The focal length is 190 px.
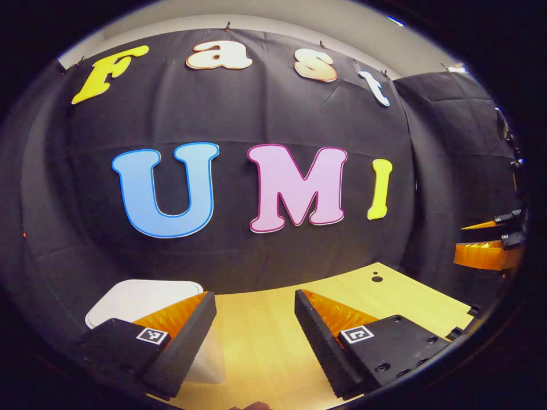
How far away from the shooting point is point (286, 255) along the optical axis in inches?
25.72

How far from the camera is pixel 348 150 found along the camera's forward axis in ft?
2.03

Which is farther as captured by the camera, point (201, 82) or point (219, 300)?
point (219, 300)

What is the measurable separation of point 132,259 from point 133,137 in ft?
1.55

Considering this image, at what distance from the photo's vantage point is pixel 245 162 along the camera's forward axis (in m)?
0.53

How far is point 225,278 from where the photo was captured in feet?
2.01

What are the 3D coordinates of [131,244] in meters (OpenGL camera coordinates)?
(-0.474, -0.148, -0.463)

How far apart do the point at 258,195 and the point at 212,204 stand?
0.14 meters

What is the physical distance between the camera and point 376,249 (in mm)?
769

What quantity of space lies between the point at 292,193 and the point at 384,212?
470 mm

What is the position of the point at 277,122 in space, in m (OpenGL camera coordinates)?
(0.019, 0.298, -0.528)

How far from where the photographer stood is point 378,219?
72.8 centimetres

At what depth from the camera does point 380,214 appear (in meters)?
0.72

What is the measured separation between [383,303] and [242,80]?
3.385ft

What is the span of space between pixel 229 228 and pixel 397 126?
0.92m

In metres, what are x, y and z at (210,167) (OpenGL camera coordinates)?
(-0.182, 0.127, -0.498)

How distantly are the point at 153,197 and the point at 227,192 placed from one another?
229mm

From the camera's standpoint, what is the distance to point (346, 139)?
2.000 feet

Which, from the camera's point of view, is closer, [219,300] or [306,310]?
[306,310]

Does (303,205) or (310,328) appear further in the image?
(303,205)

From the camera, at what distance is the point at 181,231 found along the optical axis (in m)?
0.51

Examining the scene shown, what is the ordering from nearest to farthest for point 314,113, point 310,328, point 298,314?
point 310,328 → point 298,314 → point 314,113

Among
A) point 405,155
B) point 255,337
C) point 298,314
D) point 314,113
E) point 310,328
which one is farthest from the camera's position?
point 405,155
